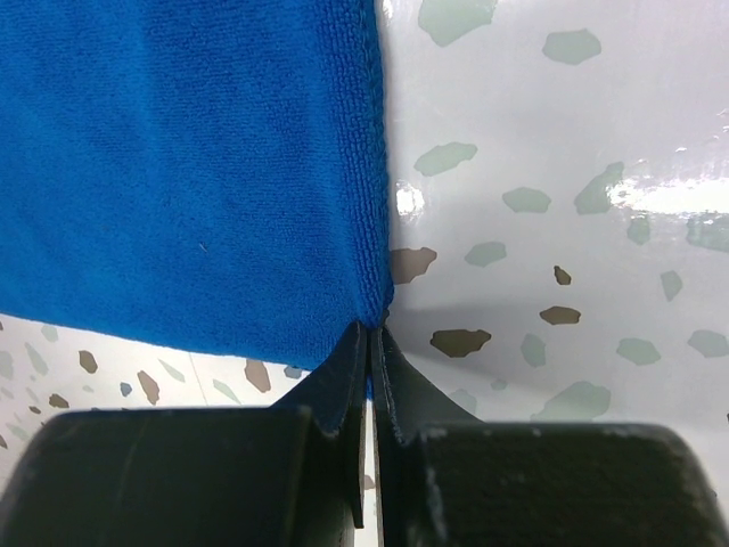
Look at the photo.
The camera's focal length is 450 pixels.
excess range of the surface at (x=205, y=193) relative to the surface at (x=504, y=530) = 12.1 centimetres
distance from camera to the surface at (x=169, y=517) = 2.9 centimetres
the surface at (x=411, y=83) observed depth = 11.3 centimetres
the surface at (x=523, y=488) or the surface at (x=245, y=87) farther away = The surface at (x=245, y=87)
